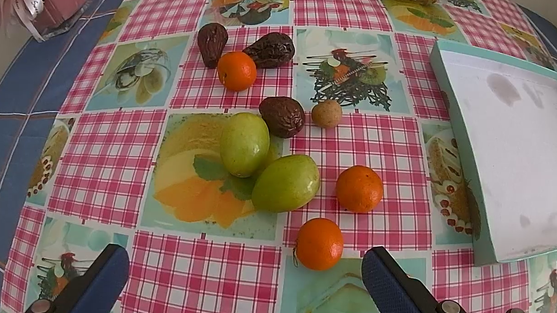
The true width of the dark wrinkled fruit located at (x=282, y=113) is 1.3 inches.
From where the picture was taken, the small brown fruit located at (x=328, y=112) is about 8.7 inches away.
Comparing the dark wrinkled fruit located at (x=282, y=113) with the orange located at (x=358, y=188), the object at greater depth is the dark wrinkled fruit.
